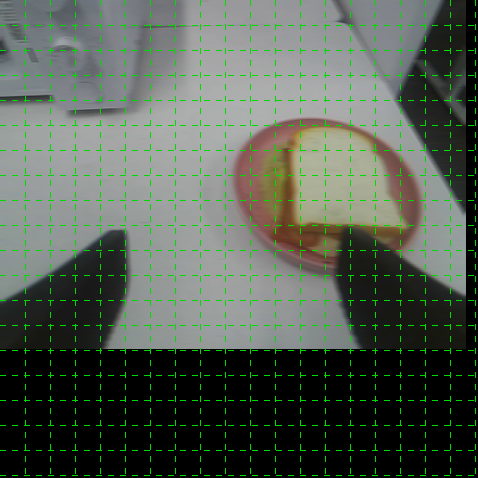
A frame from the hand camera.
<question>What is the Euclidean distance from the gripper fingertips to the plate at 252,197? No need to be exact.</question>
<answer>The fingertips are 304 mm from the plate at 252,197.</answer>
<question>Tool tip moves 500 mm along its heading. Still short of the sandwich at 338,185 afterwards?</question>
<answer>No.</answer>
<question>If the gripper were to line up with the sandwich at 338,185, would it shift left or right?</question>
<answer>I'm going with right.</answer>
